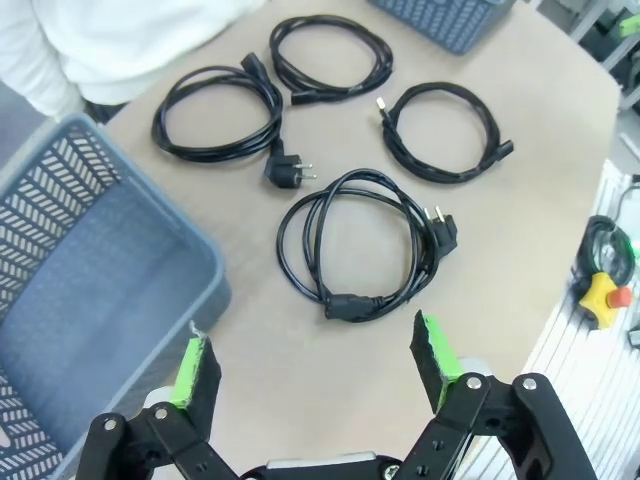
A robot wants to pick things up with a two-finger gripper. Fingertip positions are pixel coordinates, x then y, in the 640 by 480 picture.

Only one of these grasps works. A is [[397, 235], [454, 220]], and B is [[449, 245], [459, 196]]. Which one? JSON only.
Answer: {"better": "A", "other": "finger_hits_object"}

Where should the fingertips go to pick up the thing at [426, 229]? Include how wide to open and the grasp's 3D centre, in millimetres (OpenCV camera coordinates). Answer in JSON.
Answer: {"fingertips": [[393, 277], [420, 303]], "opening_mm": 41, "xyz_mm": [90, 47, 376]}

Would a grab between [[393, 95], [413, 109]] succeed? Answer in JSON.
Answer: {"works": true}

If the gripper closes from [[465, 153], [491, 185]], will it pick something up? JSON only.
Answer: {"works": true}

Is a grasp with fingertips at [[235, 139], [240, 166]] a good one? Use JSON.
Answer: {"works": true}

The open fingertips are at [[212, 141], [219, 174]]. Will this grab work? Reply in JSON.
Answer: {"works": true}

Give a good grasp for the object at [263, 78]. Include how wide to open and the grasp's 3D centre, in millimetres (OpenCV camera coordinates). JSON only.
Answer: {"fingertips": [[230, 139], [235, 170]], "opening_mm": 42, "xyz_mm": [-102, -104, 398]}

